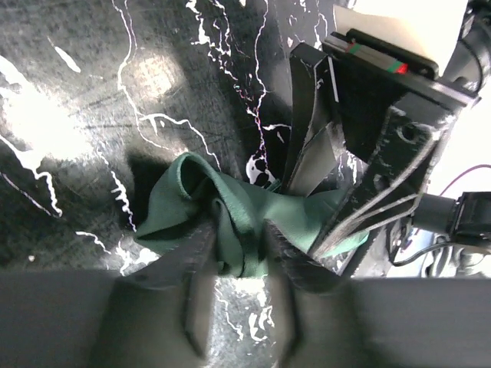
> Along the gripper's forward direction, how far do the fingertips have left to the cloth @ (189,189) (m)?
0.006 metres
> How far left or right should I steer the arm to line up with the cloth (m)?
Left 0.024 metres
